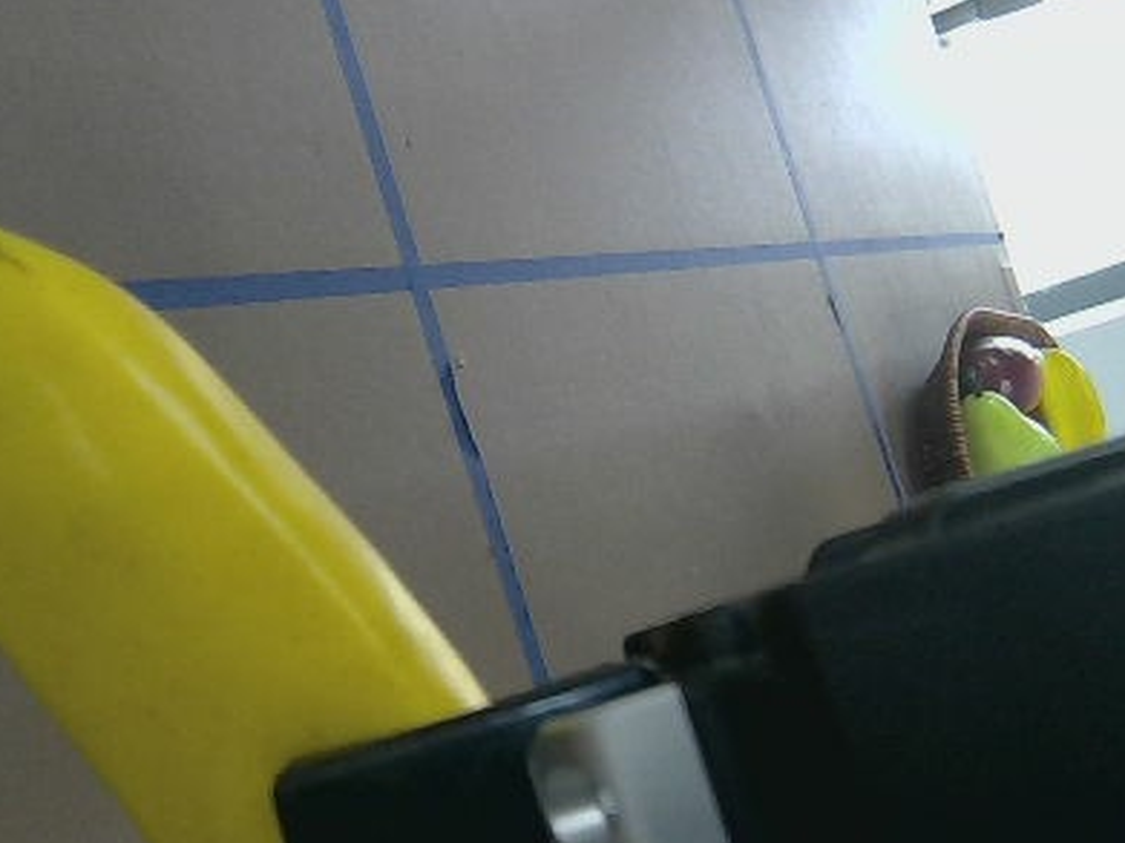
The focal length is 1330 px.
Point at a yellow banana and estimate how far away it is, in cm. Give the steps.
Position in the image: (174, 588)
Endpoints: (122, 798), (415, 605)
Apparent size = sqrt((415 - 122)^2 + (798 - 605)^2) = 351 px
Actual size: about 3.9 cm
Distance from the camera = focal length * actual size / apparent size = 1330 * 3.9 / 351 = 14.8 cm
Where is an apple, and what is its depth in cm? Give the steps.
Position in the image: (999, 361)
Endpoints: (963, 360), (1043, 381)
Apparent size = sqrt((1043 - 963)^2 + (381 - 360)^2) = 83 px
Actual size: about 5.3 cm
Distance from the camera = focal length * actual size / apparent size = 1330 * 5.3 / 83 = 84.9 cm
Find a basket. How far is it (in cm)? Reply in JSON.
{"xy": [942, 447], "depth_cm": 87.5}
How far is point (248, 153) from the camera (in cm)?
47.7
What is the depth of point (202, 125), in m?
0.463
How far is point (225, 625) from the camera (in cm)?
14.4
